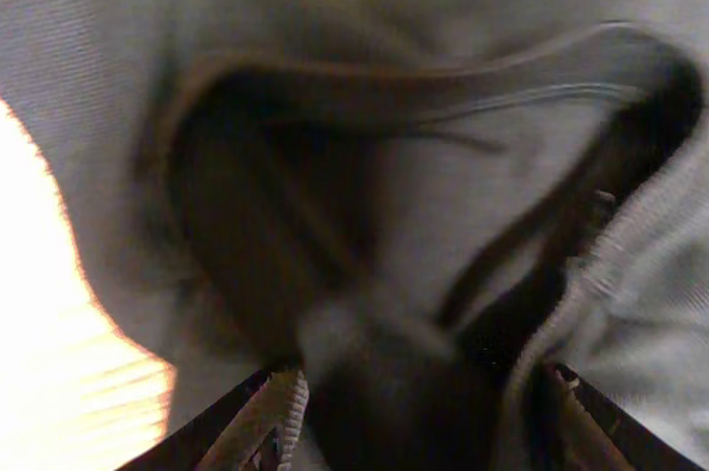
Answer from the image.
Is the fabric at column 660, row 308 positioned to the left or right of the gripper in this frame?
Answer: My answer: right.
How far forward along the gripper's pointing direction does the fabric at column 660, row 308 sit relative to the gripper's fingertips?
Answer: Approx. 3.6 centimetres.
